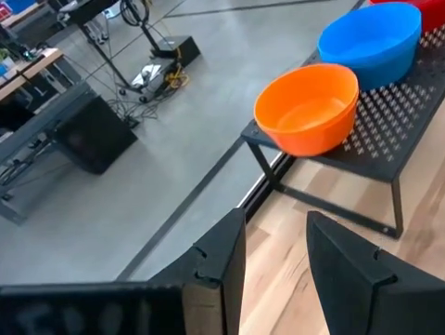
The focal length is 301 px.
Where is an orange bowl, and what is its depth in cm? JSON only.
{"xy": [309, 107], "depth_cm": 38.7}
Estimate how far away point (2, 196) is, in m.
2.588
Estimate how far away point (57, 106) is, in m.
2.335
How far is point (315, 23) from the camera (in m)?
2.762
